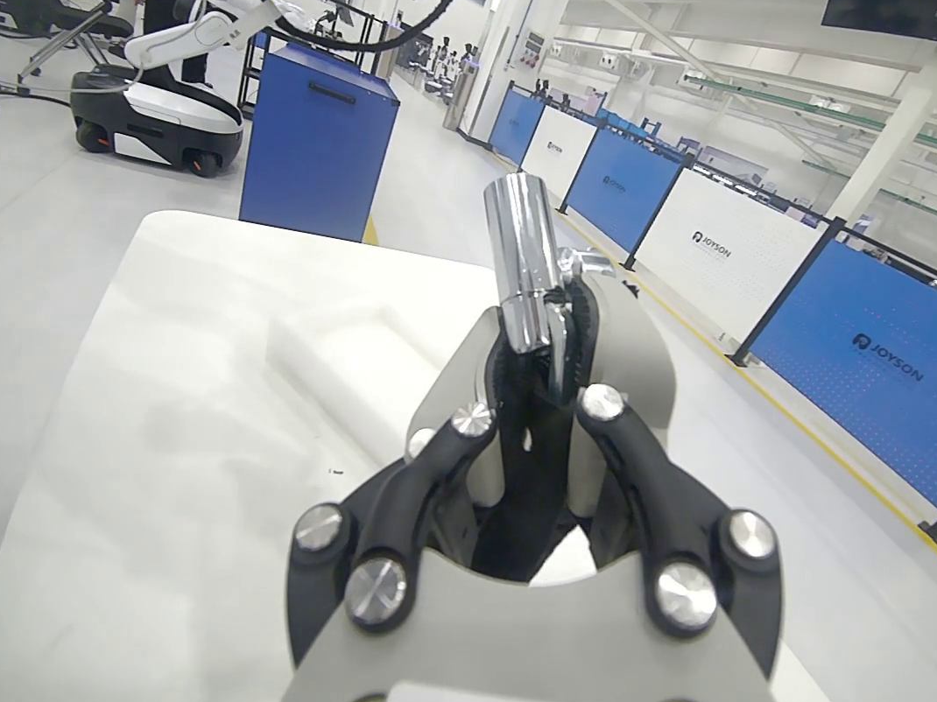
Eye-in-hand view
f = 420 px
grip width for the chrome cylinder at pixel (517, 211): 1.7 cm
